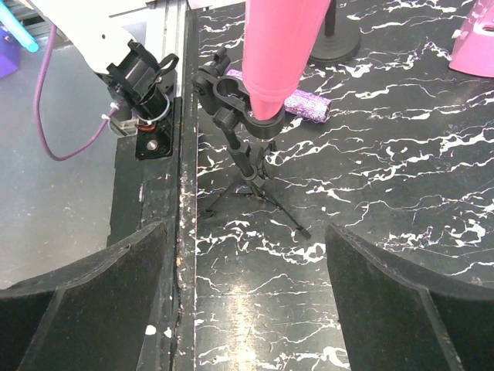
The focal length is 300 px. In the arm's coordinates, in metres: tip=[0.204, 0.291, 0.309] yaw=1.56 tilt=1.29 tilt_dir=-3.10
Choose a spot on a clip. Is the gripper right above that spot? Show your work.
Clip: at (226, 86)
Spot straight below the gripper: (288, 288)
Error right in the picture ≈ -0.018 m
Error up in the picture ≈ 0.115 m
Picture right, in the arm's axes = (cos(yaw), sin(yaw)) = (cos(1.56), sin(1.56)) = (0.011, 1.000)
Picture up, in the arm's axes = (-sin(yaw), cos(yaw)) = (-1.000, 0.011)
Move = error right * picture right + error up * picture up = -0.018 * (0.011, 1.000) + 0.115 * (-1.000, 0.011) = (-0.115, -0.017) m
Target = tip + move = (0.204, 0.291) + (-0.115, -0.017) = (0.089, 0.274) m
Distance to move = sqrt((-0.115)^2 + (-0.017)^2) = 0.116 m
Lined up (within 0.02 m)? 0.116 >= 0.02, so no
